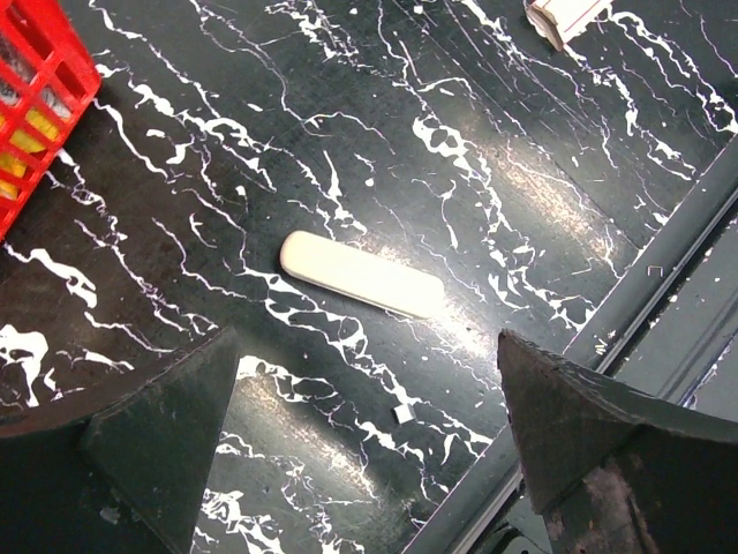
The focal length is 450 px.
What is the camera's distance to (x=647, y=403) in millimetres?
86

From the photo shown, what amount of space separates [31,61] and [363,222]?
20.3cm

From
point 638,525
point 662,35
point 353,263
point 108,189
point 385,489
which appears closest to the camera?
point 638,525

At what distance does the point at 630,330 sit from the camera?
0.364 m

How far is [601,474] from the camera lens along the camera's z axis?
0.083 meters

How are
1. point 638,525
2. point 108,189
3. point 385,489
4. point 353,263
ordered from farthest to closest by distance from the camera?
point 385,489
point 108,189
point 353,263
point 638,525

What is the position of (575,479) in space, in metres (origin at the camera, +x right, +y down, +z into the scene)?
(0.043, 0.041, 0.093)

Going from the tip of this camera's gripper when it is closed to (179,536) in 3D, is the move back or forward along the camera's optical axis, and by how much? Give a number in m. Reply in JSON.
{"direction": "back", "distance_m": 0.043}

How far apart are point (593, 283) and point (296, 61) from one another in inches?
10.95

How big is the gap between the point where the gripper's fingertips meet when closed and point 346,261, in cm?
13.1

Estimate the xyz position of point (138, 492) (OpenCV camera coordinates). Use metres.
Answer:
(-0.045, 0.041, 0.087)

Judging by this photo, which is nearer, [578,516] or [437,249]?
[578,516]

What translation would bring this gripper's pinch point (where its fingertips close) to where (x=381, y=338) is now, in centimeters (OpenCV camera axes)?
(0.9, 2.2, 17.4)

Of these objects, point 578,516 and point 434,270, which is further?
point 434,270

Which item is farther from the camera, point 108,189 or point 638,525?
point 108,189

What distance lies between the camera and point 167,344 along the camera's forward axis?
0.990ft

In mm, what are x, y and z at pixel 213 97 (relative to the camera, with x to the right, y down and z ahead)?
(-109, -127, 310)

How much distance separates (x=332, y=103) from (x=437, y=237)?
12.3cm

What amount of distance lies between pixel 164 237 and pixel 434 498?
26.6cm

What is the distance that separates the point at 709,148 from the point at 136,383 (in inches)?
17.68

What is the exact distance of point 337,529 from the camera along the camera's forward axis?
0.316 metres

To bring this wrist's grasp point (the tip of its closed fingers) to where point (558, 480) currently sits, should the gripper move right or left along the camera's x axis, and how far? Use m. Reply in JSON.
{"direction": "right", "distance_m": 0.045}

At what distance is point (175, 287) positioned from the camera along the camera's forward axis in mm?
303

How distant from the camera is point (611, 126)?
1.165 feet

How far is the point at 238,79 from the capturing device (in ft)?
1.025

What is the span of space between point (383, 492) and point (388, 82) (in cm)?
29.7

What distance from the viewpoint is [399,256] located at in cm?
32.7
